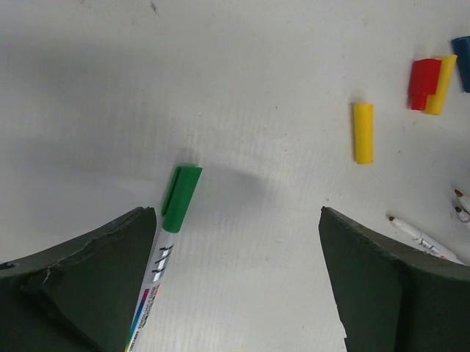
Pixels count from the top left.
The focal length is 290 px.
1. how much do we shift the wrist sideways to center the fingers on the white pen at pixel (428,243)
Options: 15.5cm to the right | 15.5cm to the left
15.5cm to the right
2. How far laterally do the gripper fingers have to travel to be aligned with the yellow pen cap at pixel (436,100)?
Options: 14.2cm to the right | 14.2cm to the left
14.2cm to the right
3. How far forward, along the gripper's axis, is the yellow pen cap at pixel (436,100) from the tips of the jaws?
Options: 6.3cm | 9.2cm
9.2cm
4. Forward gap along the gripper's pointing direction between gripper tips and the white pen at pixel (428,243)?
2.7cm
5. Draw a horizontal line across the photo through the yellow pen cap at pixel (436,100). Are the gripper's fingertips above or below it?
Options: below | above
below
